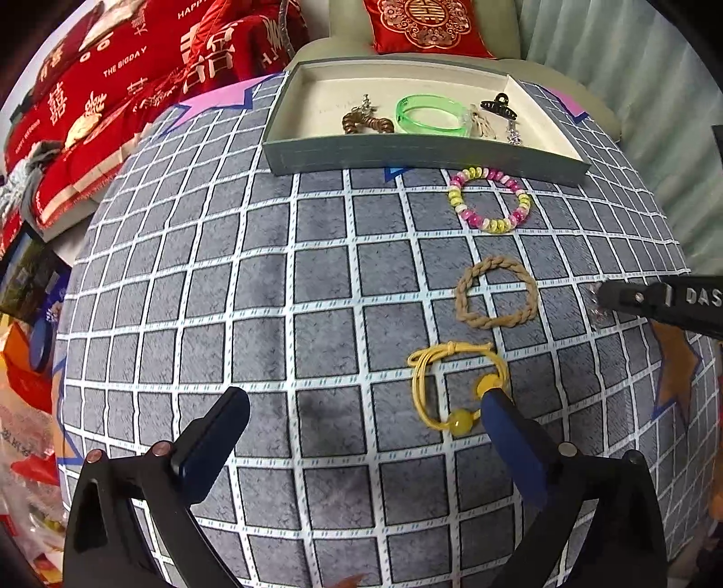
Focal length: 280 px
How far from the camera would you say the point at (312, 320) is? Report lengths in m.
about 0.156 meters
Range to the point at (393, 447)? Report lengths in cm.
about 12.9 centimeters
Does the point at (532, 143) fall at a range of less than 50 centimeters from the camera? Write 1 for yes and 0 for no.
1
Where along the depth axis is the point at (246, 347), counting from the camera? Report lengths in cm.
about 14.9 centimeters
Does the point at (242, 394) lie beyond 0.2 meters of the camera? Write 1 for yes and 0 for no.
0
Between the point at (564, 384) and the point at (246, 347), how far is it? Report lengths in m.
about 0.195 meters
